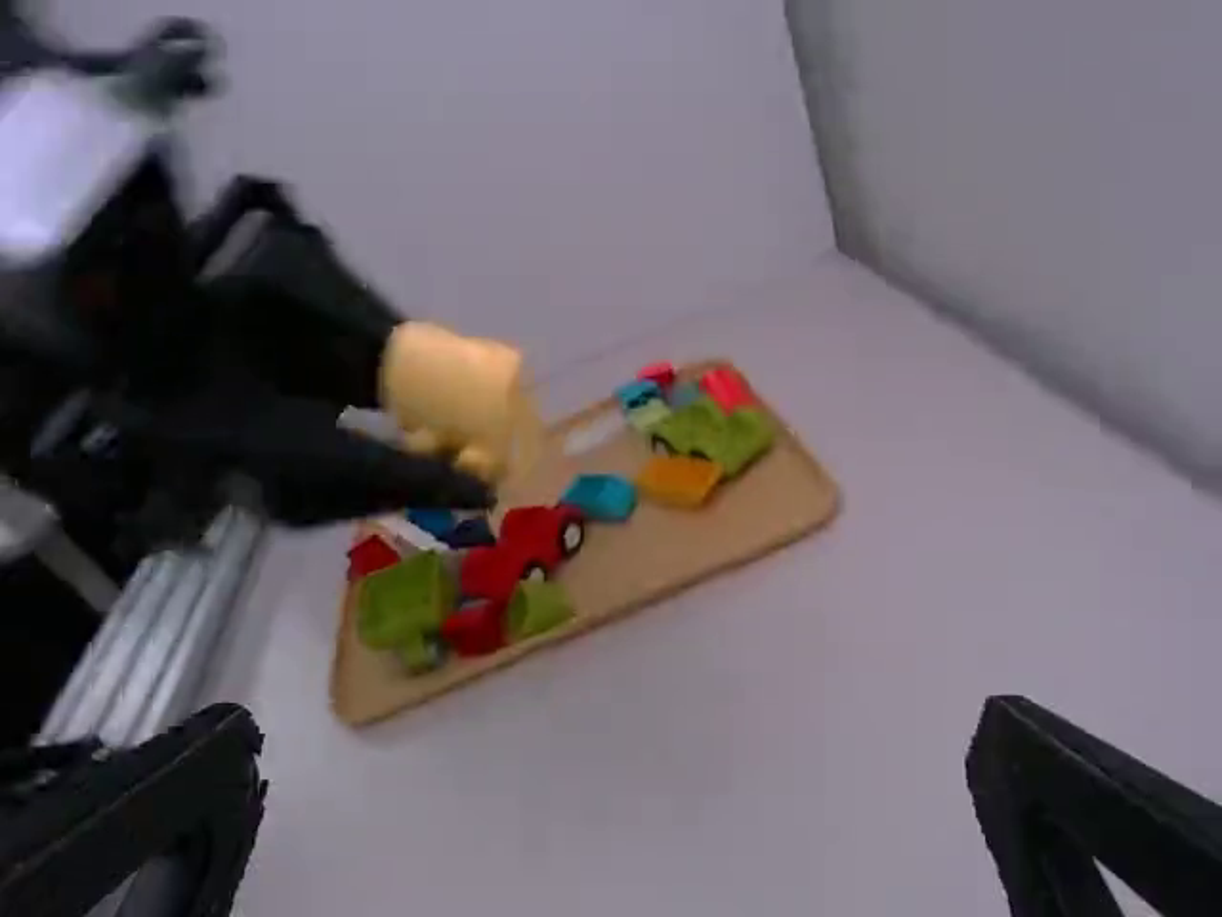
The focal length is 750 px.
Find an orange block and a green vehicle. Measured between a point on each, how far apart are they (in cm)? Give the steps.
Orange block: pixel (680, 482), depth ≈ 55.3 cm
Green vehicle: pixel (697, 430), depth ≈ 58.9 cm
Offset across the image ≈ 4.3 cm
Depth offset = 58.9 - 55.3 = 3.6 cm
Total distance = √(offset across the image² + depth offset²) = √(4.3² + 3.6²) = 5.6 cm
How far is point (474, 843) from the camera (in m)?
0.401
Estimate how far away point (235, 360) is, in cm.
19.5
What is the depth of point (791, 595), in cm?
45.9
